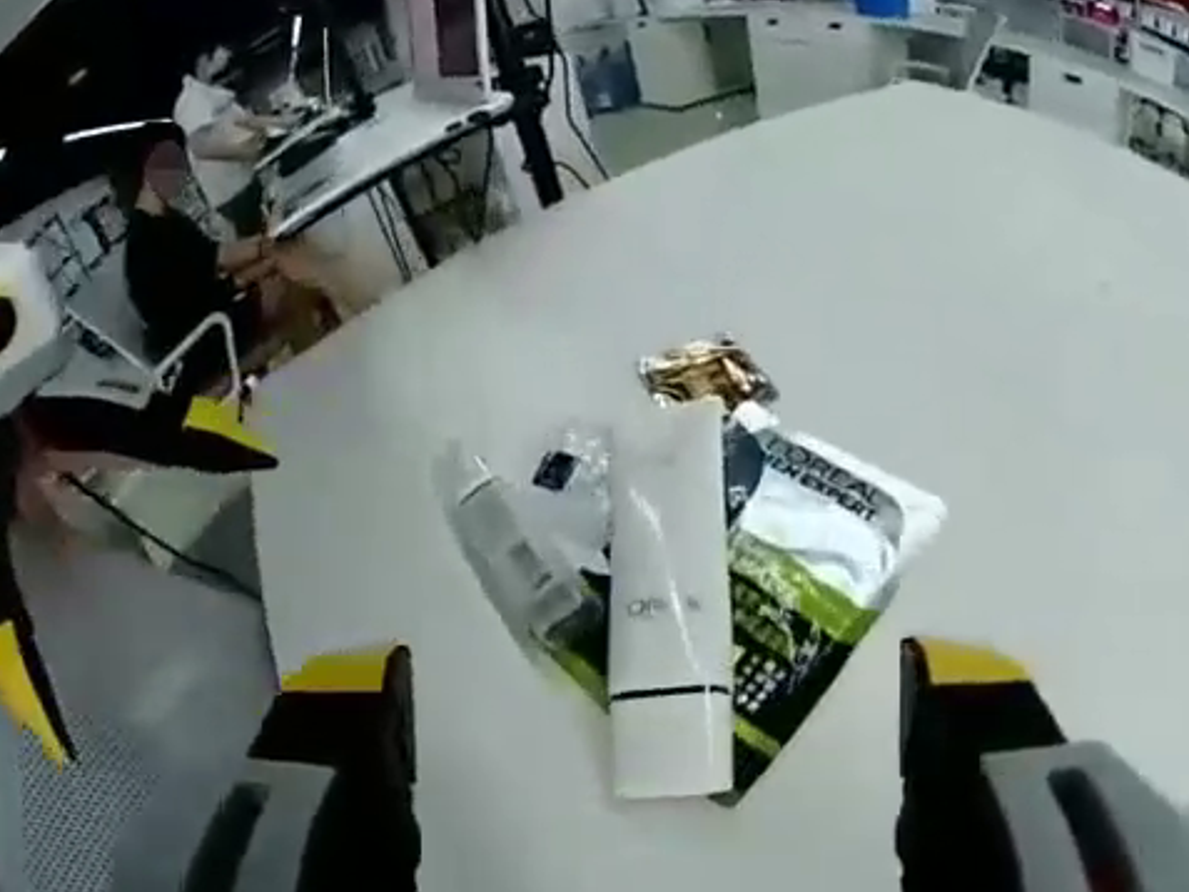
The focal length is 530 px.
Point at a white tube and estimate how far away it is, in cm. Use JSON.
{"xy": [666, 621], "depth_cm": 17.6}
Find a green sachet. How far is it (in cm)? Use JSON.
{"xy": [823, 556], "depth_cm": 21.2}
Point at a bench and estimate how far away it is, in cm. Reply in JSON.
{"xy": [1060, 317], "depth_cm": 29.0}
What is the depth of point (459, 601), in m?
0.231
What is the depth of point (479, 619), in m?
0.224
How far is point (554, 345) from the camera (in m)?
0.358
